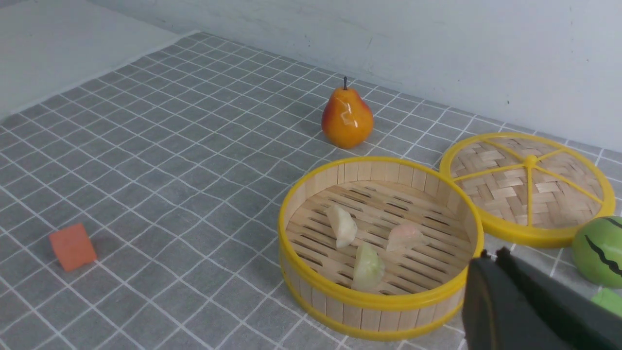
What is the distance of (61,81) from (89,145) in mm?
247

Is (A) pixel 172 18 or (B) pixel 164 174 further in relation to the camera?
(A) pixel 172 18

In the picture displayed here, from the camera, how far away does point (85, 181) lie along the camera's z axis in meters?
0.640

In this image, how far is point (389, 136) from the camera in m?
0.712

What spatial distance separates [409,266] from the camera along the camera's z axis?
1.547 ft

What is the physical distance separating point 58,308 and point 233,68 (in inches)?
22.89

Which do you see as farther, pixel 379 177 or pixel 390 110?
pixel 390 110

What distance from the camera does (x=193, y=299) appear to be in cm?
48.1

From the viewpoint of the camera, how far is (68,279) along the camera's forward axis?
50.5 cm

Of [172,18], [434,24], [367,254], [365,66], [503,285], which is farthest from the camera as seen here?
[172,18]

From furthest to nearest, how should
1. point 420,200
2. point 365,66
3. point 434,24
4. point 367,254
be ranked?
point 365,66
point 434,24
point 420,200
point 367,254

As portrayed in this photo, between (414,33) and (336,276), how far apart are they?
0.483m

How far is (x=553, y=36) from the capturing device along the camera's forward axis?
641 millimetres

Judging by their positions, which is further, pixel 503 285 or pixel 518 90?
pixel 518 90

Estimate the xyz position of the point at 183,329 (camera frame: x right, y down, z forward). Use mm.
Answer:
(-140, 150, 454)

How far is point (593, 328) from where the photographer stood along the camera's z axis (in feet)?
0.260

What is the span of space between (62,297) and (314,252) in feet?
0.922

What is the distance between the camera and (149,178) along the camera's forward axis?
0.641 m

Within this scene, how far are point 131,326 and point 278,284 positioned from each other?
0.513ft

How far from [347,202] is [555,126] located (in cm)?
38.6

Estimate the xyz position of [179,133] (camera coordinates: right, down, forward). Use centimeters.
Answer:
(-23.3, -8.1, 72.9)

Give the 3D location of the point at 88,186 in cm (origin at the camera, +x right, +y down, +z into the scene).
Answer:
(-33.0, 0.5, 63.0)

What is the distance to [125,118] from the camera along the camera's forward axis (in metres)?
0.770
